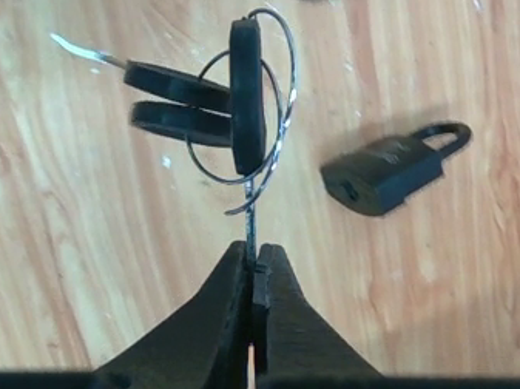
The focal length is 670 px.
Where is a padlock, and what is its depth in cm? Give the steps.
Location: (389, 169)
Endpoints: (335, 197), (469, 137)
Span in pixels = √((469 − 335)² + (197 − 137)²) = 147 px
Physical span ≈ 8.7 cm
Distance = focal length × physical span / span in pixels = 670 × 8.7 / 147 = 39.7 cm
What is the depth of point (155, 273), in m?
0.373
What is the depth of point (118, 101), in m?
0.342
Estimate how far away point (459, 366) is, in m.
0.488
